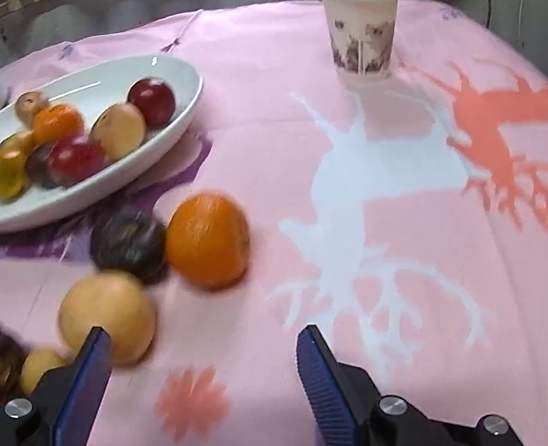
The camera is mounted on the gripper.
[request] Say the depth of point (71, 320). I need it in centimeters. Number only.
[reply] 14.1
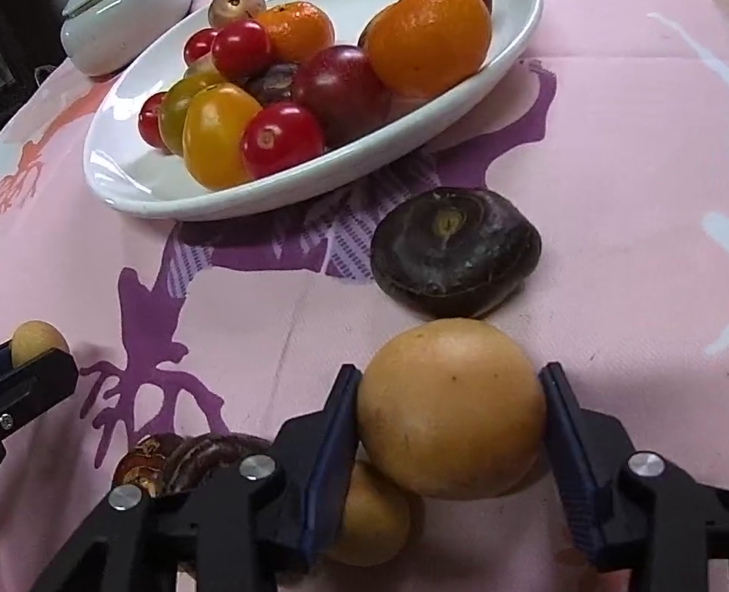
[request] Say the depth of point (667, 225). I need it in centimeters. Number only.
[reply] 13.1
